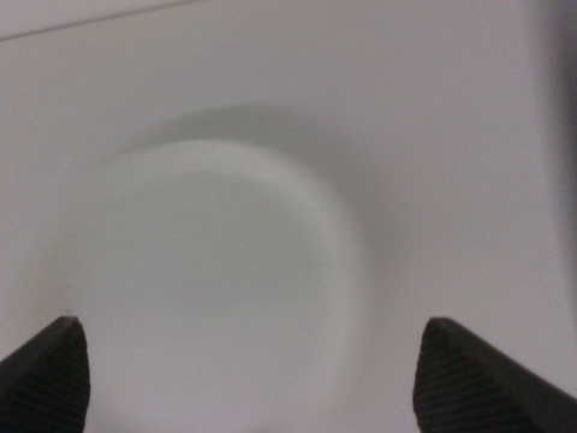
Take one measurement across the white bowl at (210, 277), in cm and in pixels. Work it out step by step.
Real size: about 16.9 cm
Edges: (63, 286), (364, 286)
Apparent size = 364 - 63 = 301 px
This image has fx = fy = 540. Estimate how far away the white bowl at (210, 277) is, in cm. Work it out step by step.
Depth = focal length * real size / apparent size = 540 * 16.9 / 301 = 30.3 cm
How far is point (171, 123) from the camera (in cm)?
32.3
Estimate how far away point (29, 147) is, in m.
0.33
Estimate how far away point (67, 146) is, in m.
0.33
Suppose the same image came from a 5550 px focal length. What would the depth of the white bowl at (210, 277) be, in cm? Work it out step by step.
Depth = focal length * real size / apparent size = 5550 * 16.9 / 301 = 311.6 cm
